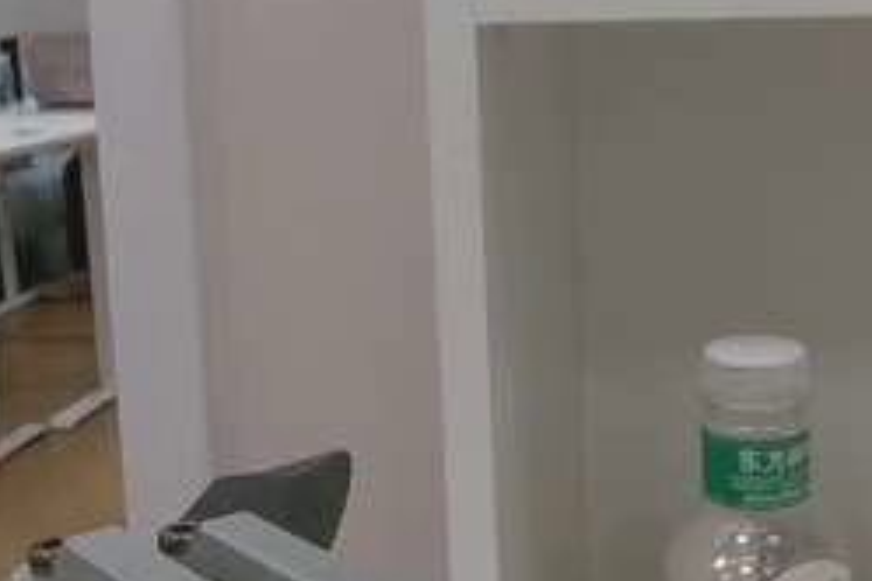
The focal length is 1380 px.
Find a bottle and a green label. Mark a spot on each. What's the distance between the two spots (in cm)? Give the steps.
Bottle: at (758, 544), depth ~ 50.4 cm
Green label: at (751, 474), depth ~ 50.2 cm
Difference across the image ~ 2.6 cm
Depth difference = 50.4 - 50.2 = 0.2 cm
Distance = sqrt(difference across the image**2 + depth difference**2) = sqrt(2.6**2 + 0.2**2) = 2.6 cm
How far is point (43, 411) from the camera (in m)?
3.484
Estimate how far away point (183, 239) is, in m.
0.745
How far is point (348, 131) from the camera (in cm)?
73.7
